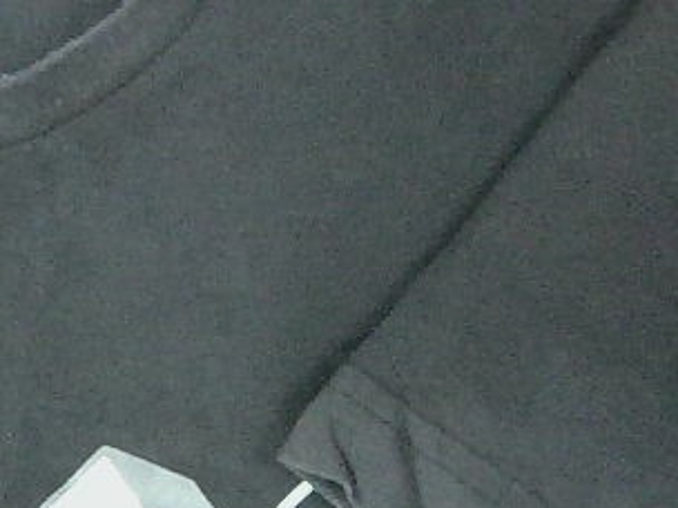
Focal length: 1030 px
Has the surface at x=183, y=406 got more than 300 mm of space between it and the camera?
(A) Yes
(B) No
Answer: B
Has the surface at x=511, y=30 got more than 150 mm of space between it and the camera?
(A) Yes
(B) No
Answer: A
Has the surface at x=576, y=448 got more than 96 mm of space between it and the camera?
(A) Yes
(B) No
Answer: A
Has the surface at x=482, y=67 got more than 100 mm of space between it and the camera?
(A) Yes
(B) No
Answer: A
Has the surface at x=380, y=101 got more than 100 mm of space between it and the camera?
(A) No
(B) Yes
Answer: B
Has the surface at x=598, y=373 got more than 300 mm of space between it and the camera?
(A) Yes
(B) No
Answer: B
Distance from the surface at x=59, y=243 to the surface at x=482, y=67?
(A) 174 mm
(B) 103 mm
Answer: B
